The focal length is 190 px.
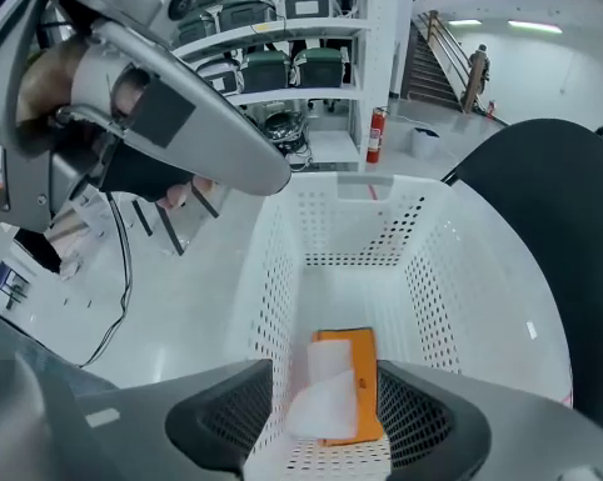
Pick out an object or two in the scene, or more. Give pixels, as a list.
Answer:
- white packet [325,399]
- orange flat box [363,374]

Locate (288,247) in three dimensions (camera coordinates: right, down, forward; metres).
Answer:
(-0.021, 0.012, 0.299)

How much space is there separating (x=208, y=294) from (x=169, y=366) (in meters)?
0.386

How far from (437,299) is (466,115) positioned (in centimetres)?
445.9

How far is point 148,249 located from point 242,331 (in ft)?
4.717

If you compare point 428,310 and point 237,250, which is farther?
point 237,250

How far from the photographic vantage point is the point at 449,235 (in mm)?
218

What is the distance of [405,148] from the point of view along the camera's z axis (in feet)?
5.593

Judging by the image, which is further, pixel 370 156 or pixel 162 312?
pixel 370 156

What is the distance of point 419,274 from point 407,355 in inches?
5.80

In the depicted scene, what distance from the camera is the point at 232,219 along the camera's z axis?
48.05 inches

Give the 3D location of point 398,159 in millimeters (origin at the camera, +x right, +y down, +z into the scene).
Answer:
(877, -783, 1588)

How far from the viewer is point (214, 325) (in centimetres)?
76.5

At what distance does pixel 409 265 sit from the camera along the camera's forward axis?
0.329 meters

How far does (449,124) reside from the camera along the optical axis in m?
2.095

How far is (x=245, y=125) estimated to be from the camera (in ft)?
0.245

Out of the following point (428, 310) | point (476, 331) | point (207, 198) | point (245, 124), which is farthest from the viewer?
point (207, 198)

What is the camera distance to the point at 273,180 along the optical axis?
0.098 meters
